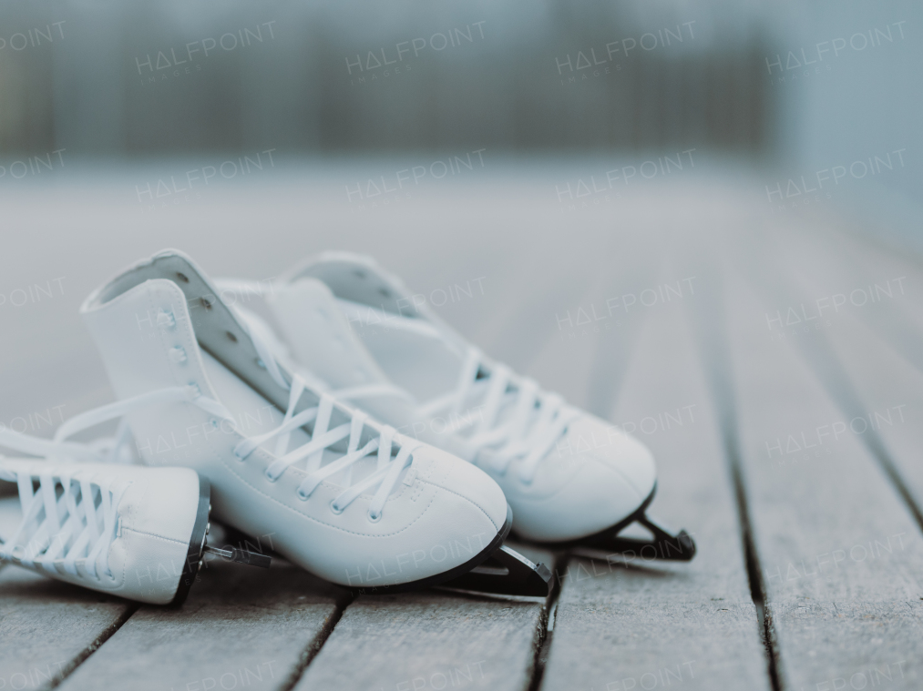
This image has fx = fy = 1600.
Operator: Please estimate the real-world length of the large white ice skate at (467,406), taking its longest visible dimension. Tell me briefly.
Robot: Approximately 32.3 cm.
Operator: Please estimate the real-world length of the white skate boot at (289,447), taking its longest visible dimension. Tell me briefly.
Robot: Approximately 28.8 cm.
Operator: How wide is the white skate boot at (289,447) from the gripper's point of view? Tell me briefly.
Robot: 8.6 cm
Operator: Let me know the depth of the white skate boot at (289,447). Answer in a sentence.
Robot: I'd say 89.7 cm.
